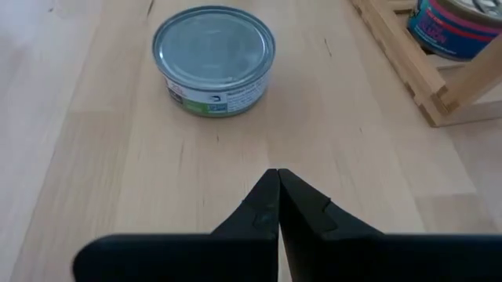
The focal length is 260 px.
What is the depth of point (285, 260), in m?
0.15
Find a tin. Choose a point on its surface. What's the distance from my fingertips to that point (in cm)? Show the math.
Where the fingertips would meet: at (275, 185), depth ≈ 10.9 cm
Tin: at (213, 45), depth ≈ 17.7 cm
Ahead = object depth − fingertip depth = 17.7 − 10.9 = 6.8 cm
Right of the fingertips ≈ -3.6 cm
Down from the fingertips ≈ -8.5 cm
Straight-line distance = √(ahead² + right² + down²) = √(6.8² + (-3.6)² + (-8.5)²) = 11.5 cm
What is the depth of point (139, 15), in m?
0.24
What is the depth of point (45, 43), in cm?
21.4
